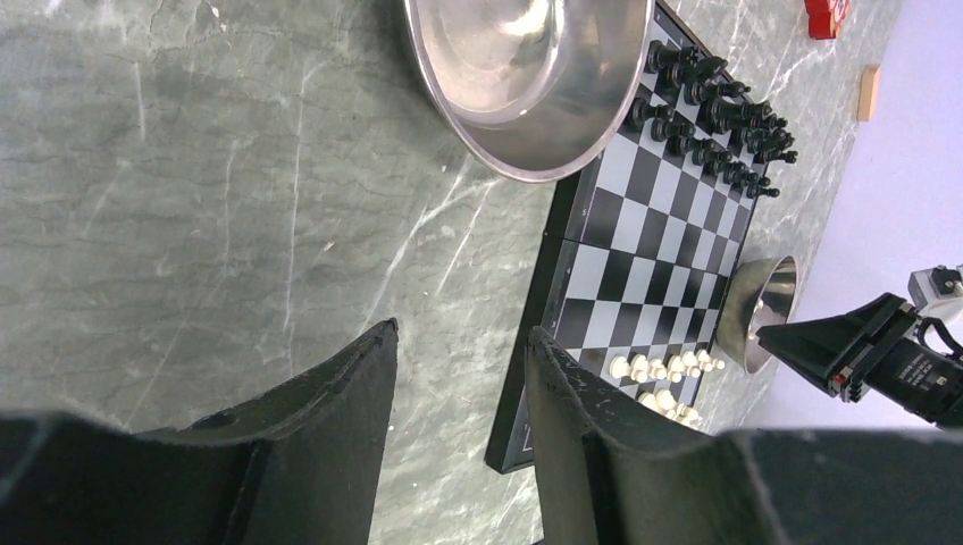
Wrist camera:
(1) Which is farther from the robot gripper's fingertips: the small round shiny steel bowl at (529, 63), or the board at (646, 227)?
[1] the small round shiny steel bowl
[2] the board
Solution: [2]
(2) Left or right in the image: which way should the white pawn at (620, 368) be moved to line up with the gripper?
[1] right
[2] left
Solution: [2]
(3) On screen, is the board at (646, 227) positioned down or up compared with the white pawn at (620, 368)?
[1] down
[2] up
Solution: [2]
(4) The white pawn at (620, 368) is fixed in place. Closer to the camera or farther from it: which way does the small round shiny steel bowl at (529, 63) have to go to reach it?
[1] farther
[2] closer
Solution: [1]
